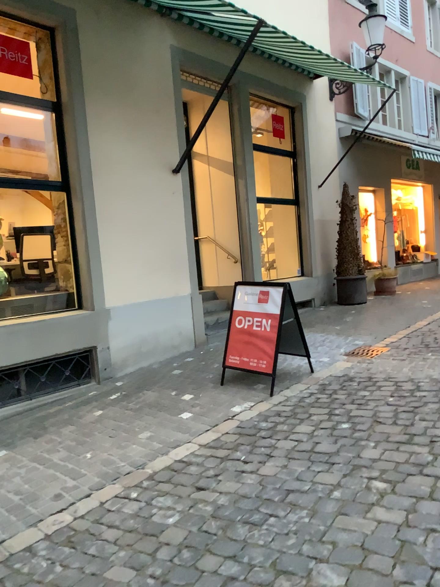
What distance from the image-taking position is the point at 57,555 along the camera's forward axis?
7.95 feet

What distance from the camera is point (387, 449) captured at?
2984mm

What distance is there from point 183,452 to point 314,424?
0.98 metres

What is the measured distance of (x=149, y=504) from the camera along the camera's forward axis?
2.77 metres

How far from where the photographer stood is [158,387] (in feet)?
15.9

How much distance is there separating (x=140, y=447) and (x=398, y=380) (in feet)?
7.61

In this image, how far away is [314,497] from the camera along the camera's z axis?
2568 millimetres

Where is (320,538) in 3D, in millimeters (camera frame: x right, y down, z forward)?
(462, 1142, 2201)

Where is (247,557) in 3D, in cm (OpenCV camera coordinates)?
(13, 120, 215)

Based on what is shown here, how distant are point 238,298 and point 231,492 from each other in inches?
92.5

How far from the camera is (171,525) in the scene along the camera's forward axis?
8.27 feet

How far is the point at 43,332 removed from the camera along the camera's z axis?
482 cm

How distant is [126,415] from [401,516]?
101 inches

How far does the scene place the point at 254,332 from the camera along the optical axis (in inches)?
185

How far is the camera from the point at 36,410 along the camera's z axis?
4488 mm

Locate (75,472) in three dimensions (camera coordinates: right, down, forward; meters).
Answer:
(-0.97, 1.25, 3.29)
